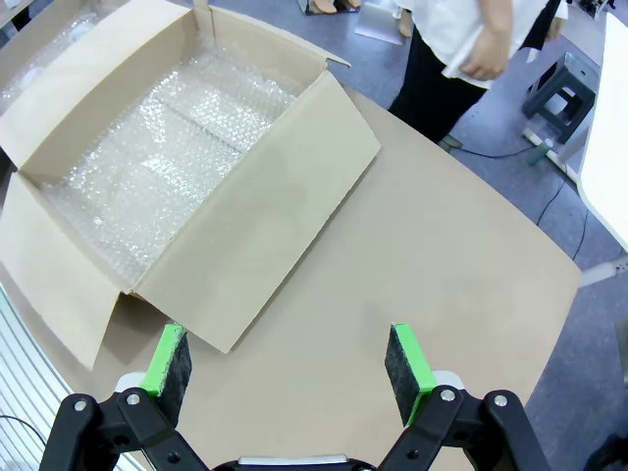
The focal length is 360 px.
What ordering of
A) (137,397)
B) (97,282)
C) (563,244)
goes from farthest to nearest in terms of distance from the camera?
(563,244)
(97,282)
(137,397)

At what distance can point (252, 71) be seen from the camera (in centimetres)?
49.2

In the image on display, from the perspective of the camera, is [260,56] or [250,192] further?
[260,56]

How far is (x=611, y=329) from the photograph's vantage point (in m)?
1.285

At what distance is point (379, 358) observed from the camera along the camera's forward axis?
39.8cm

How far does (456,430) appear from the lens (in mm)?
91

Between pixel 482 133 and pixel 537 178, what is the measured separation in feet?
1.173

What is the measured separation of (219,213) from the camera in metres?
0.350

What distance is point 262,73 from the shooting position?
0.489 m

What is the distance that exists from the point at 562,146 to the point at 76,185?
2.131 meters

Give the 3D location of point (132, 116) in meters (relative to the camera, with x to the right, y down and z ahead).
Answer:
(-0.273, -0.190, 0.466)

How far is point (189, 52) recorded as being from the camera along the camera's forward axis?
0.488 m

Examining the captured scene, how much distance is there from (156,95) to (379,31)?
1740 mm

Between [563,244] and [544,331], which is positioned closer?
[544,331]

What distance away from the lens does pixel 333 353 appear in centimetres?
39.8

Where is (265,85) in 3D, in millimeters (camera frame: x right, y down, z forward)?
(-71, -228, 483)

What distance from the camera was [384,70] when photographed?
1.686 meters

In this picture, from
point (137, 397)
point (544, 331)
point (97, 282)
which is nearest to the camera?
point (137, 397)

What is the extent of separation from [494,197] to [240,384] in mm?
427

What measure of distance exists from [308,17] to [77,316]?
204.9 centimetres

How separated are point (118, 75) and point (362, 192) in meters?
0.380

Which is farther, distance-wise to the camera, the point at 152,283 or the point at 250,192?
the point at 250,192

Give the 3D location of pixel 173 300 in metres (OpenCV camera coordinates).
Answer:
(-0.143, 0.059, 0.339)
